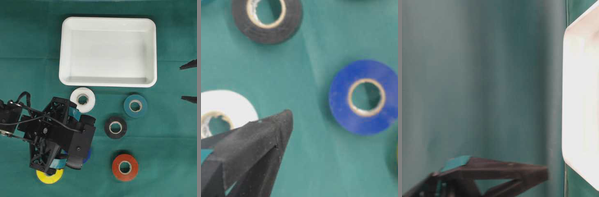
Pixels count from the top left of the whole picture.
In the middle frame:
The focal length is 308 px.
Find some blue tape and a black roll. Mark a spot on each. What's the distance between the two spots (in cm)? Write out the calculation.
Blue tape: at (339, 98), depth ≈ 30.8 cm
Black roll: at (291, 20), depth ≈ 29.9 cm
Gap in the image plane ≈ 8.9 cm
Depth gap = 30.8 - 29.9 = 0.9 cm
Distance = √(gap in the image plane² + depth gap²) = √(8.9² + 0.9²) = 8.9 cm
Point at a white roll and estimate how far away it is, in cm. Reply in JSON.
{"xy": [232, 105], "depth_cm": 30.5}
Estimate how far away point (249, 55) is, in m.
0.320
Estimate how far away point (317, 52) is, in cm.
31.9
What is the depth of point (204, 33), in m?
0.317
